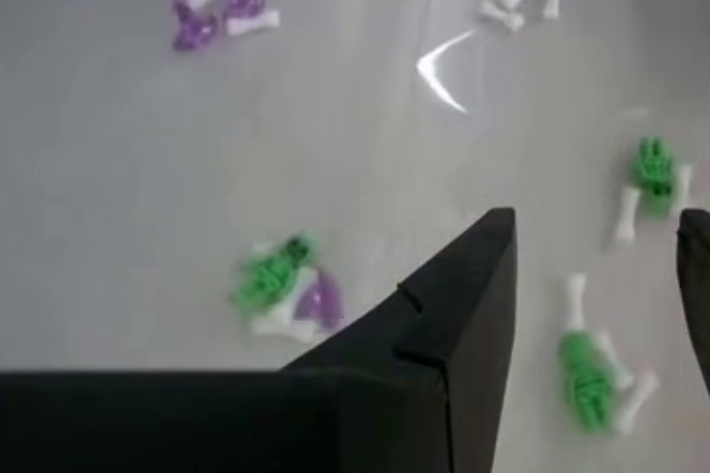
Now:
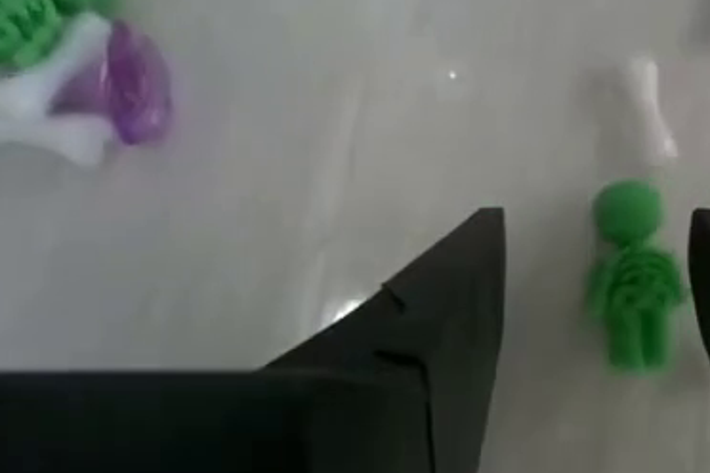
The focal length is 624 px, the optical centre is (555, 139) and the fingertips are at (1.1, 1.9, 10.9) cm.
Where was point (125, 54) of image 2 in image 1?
[323, 285]
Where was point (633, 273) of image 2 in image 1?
[584, 380]
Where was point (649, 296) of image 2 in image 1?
[595, 390]
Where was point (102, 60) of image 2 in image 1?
[313, 289]
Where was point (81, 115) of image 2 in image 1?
[305, 319]
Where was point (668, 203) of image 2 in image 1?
[594, 344]
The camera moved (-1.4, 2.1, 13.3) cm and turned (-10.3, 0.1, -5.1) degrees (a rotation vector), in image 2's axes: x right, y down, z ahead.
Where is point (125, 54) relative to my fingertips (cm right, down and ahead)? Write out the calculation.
Match in image 1: (323, 285)
Lens distortion: small
Without the rotation = (323, 285) rotated by (10.3, -0.1, 5.1) degrees = (320, 150)
Parallax in x = 320 - 125 = 195 px
Pixels from centre = 320 - 555 = -235 px
Depth = (focal length * move right - pixels from centre * move ahead) / parallax = (624 * (-1.4) - (-235) * 13.3) / 195 = (-873.6 - (-3125.5)) / 195 = 2251.9 / 195 = 11.5 cm
Right of the camera = (x - centre x) * depth / focal length = (125 - 555) * 11.5 / 624 = -7.9 cm
Down from the camera = (y - centre y) * depth / focal length = (54 - 139) * 11.5 / 624 = -1.6 cm
Offset = (right, down, depth) - fingertips = (-7.9, -1.6, 11.5) - (1.1, 1.9, 10.9) = (-9.0, -3.5, 0.6) cm
Between the fingers? no
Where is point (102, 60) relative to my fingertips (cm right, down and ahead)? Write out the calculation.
Match in image 1: (313, 289)
Lens distortion: small
Without the rotation = (313, 289) rotated by (10.3, -0.1, 5.1) degrees = (310, 153)
Parallax in x = 310 - 102 = 208 px
Pixels from centre = 310 - 555 = -245 px
Depth = (focal length * move right - pixels from centre * move ahead) / parallax = (624 * (-1.4) - (-245) * 13.3) / 208 = (-873.6 - (-3258.5)) / 208 = 2384.9 / 208 = 11.5 cm
Right of the camera ~ -8.5 cm
Down from the camera ~ -1.5 cm
Offset = (right, down, depth) - fingertips = (-8.5, -1.5, 11.5) - (1.1, 1.9, 10.9) = (-9.6, -3.4, 0.6) cm
Between the fingers? no
